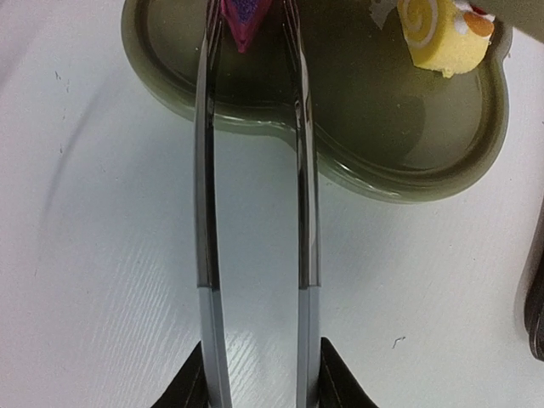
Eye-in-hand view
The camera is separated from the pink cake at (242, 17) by 11.4 centimetres.
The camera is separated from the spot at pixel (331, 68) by 14.4 centimetres.
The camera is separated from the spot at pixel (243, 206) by 14.5 centimetres.
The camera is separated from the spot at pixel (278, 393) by 14.1 centimetres.
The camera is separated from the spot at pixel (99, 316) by 14.0 centimetres.
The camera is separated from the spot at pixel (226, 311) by 14.2 centimetres.
